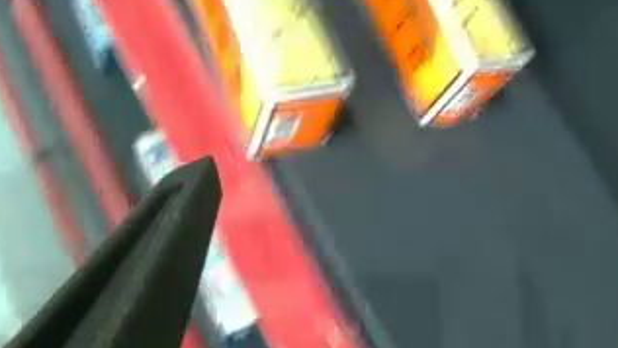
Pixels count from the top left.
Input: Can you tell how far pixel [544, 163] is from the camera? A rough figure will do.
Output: About 326mm
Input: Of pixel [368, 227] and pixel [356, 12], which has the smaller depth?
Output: Pixel [368, 227]
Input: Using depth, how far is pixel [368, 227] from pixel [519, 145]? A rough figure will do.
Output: About 103mm
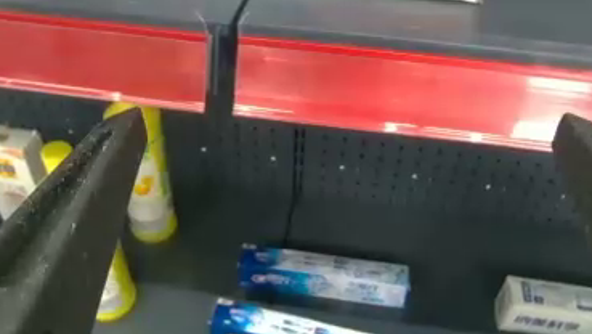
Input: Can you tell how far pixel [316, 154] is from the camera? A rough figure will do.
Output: About 715mm
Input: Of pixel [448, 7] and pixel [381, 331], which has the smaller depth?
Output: Pixel [448, 7]
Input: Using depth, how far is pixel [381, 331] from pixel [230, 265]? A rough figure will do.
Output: About 200mm
